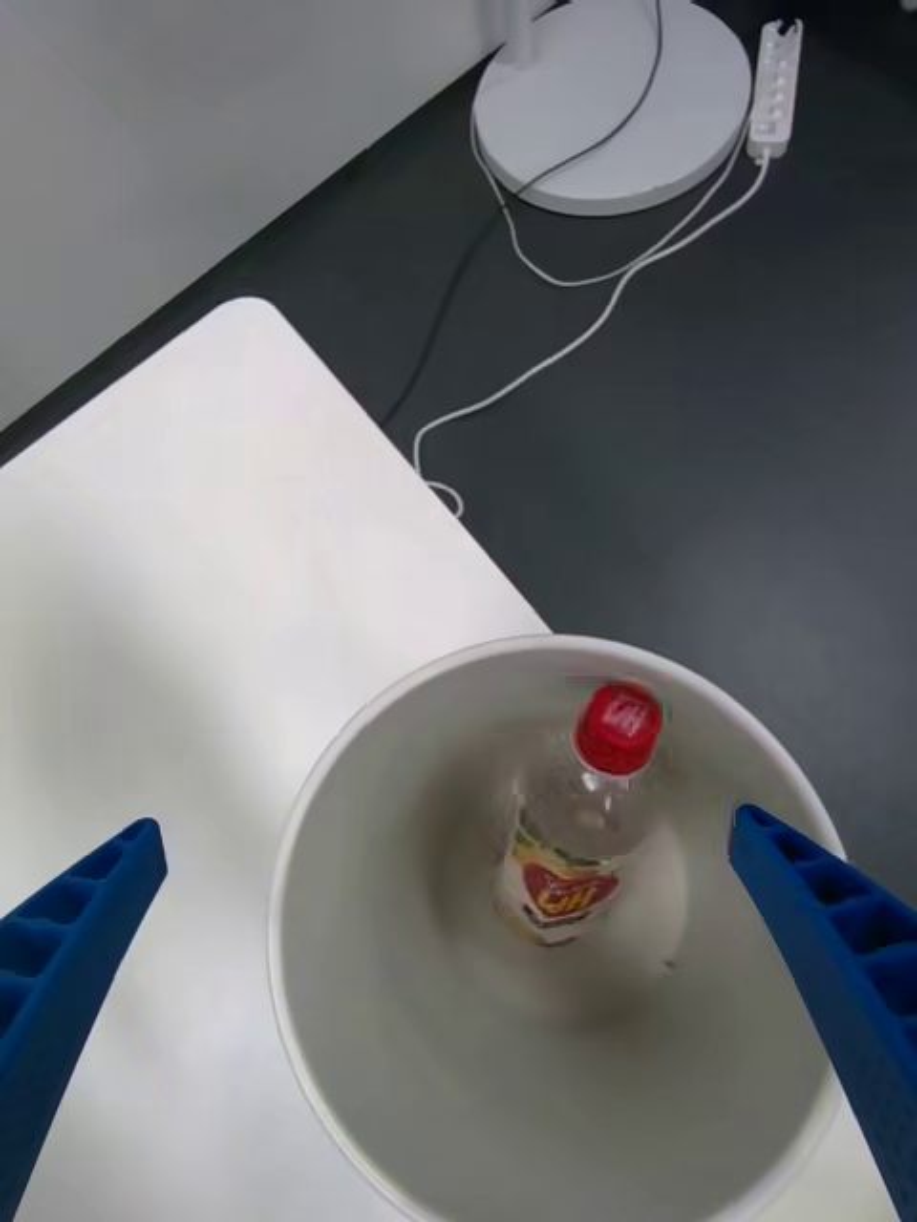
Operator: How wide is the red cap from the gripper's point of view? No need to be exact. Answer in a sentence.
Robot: The physical width of the red cap comes out to 3 cm.
